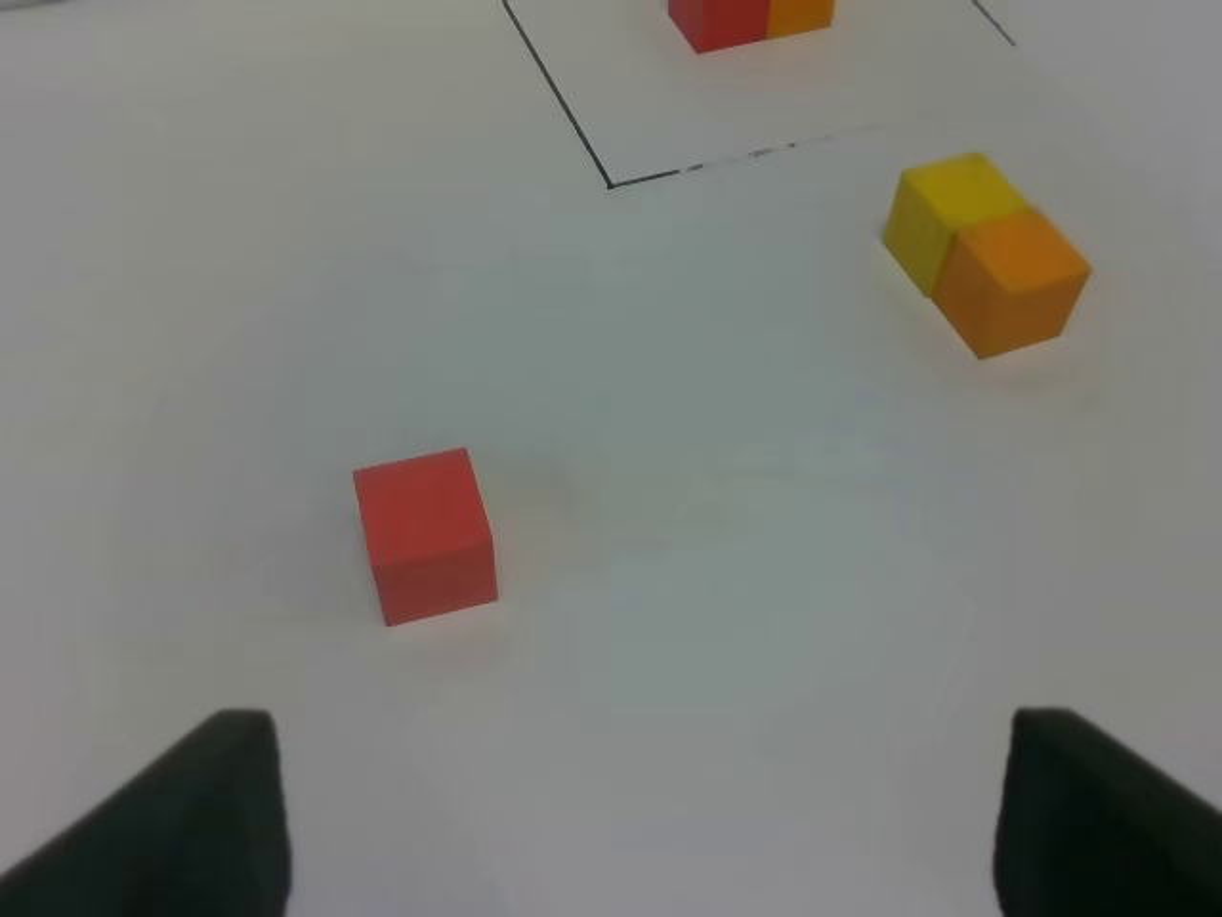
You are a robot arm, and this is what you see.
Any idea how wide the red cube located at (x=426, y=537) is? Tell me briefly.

Looks like 4.0 cm.

